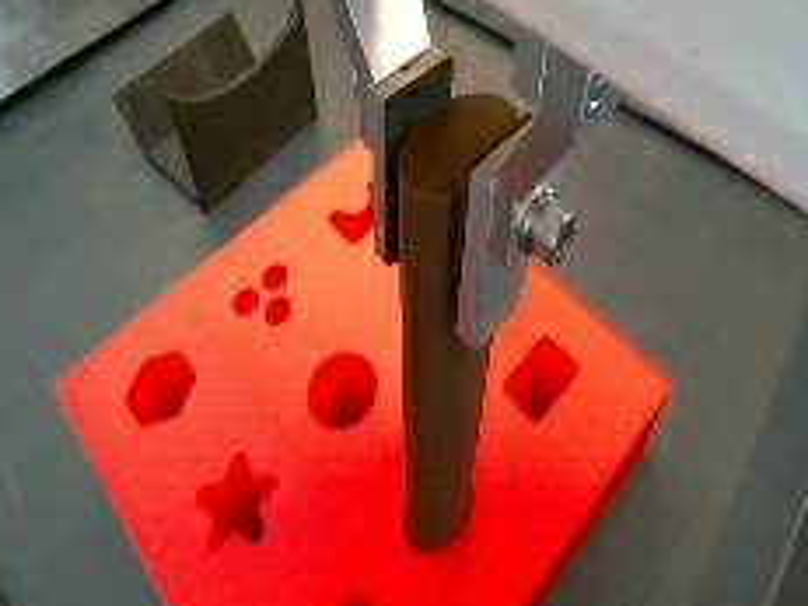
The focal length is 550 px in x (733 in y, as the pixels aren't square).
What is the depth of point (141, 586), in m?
0.289
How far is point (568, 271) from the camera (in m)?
0.378
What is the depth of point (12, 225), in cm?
41.9
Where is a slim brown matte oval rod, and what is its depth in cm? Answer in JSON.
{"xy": [442, 376], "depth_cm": 15.9}
